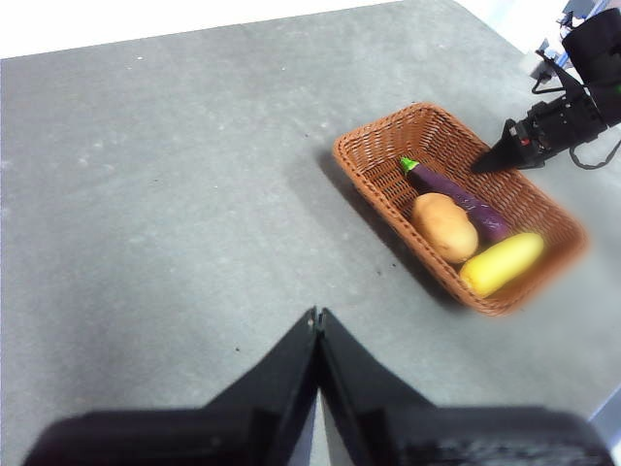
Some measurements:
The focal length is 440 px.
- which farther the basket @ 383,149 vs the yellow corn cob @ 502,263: the basket
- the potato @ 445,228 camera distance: 51 cm
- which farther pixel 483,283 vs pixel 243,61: pixel 243,61
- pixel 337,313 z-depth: 49 cm
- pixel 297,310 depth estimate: 48 cm
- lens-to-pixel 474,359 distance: 49 cm
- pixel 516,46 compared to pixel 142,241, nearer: pixel 142,241
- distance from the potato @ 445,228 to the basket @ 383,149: 16 cm
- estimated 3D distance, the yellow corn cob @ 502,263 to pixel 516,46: 69 cm
